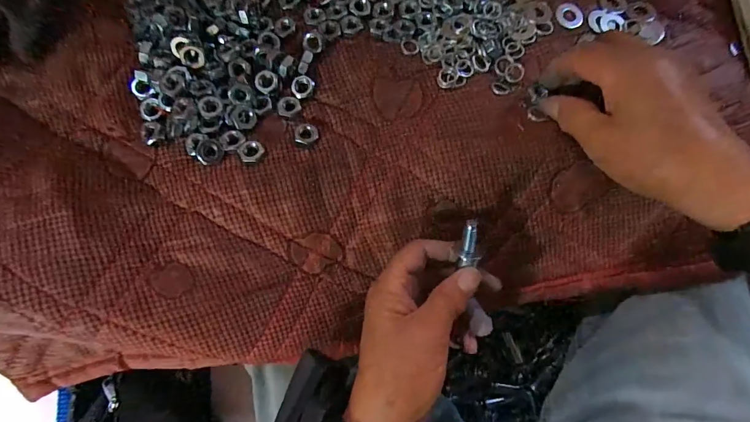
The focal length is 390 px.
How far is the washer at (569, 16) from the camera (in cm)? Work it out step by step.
Edges: (555, 16), (583, 16)
True size ~ 2.1 cm
Apparent size = 583 - 555 = 28 px
Depth = focal length * true size / apparent size = 390 * 2.1 / 28 = 29.2 cm
